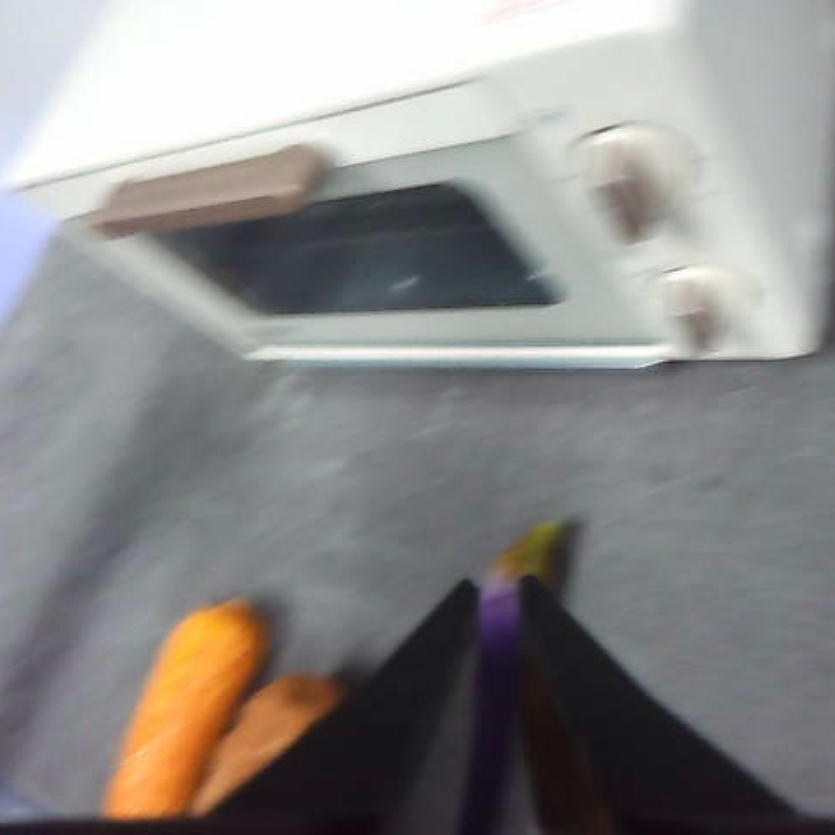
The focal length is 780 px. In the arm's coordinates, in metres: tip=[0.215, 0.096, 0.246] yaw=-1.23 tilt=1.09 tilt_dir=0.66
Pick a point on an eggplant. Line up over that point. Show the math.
Eggplant: pixel (529, 554)
Going straight down, the gripper lands at: (820, 819)
Error right in the picture ≈ -0.100 m
Error up in the picture ≈ 0.117 m
Picture right, in the arm's axes = (cos(yaw), sin(yaw)) = (cos(-1.23), sin(-1.23)) = (0.334, -0.942)
Picture up, in the arm's axes = (-sin(yaw), cos(yaw)) = (0.942, 0.334)
Move = error right * picture right + error up * picture up = -0.100 * (0.334, -0.942) + 0.117 * (0.942, 0.334) = (0.077, 0.133) m
Goal = tip + move = (0.215, 0.096) + (0.077, 0.133) = (0.292, 0.229) m
Distance to move = sqrt(0.077^2 + 0.133^2) = 0.154 m
Lined up to begin with (within 0.02 m)? 0.154 >= 0.02, so no
